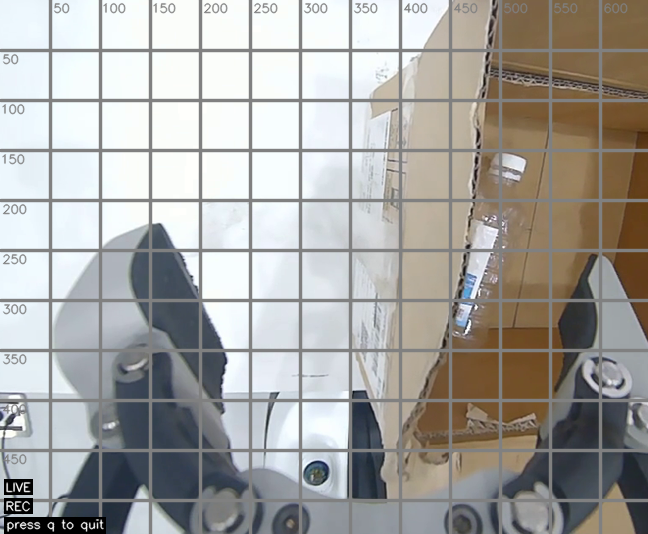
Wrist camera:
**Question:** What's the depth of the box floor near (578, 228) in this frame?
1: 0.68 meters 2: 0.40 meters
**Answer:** 2

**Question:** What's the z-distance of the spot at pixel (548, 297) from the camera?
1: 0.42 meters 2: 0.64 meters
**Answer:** 1

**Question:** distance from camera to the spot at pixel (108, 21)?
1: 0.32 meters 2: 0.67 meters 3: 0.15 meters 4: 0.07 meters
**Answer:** 1

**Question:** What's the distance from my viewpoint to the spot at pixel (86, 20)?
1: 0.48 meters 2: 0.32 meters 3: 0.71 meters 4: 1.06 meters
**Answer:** 2

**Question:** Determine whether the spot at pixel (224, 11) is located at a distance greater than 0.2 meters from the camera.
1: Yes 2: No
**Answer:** 1

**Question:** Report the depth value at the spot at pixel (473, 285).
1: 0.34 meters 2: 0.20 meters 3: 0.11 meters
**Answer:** 1

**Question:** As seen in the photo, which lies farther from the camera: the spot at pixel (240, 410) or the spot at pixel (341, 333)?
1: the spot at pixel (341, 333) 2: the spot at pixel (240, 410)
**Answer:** 2

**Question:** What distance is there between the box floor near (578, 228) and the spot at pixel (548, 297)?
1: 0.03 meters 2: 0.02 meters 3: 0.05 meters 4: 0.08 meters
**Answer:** 4

